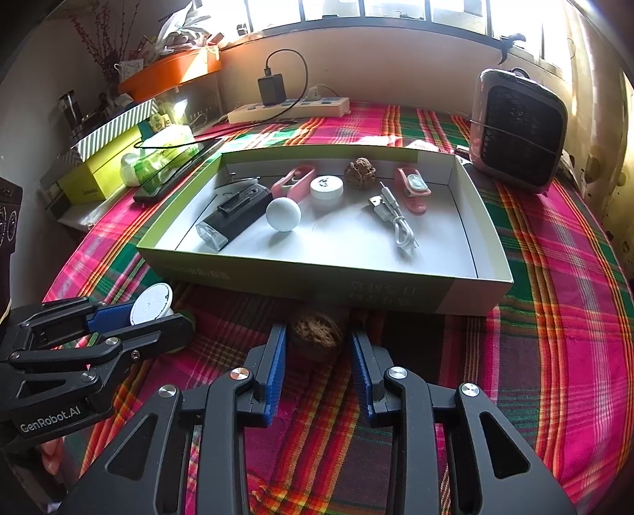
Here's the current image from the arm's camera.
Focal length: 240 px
What depth would a depth sensor at the camera report for the walnut at (x=316, y=335)? In inches, please. Tell me briefly. Roughly 4.2 in from the viewpoint.
Which is at less depth: the spot at pixel (x=346, y=283) or the spot at pixel (x=321, y=192)? Tell me briefly. Going with the spot at pixel (x=346, y=283).
How far are the walnut at (x=316, y=335) and the flashlight at (x=232, y=216) from each other? In inches, please. Tell me briefly. 4.6 in
Let me know the depth of the flashlight at (x=232, y=216). In inches, please. Tell me briefly. It's roughly 7.0 in from the lens.
Which is closest to the camera between the spot at pixel (x=338, y=77) and the spot at pixel (x=296, y=384)? Tell me briefly. Should be the spot at pixel (x=296, y=384).
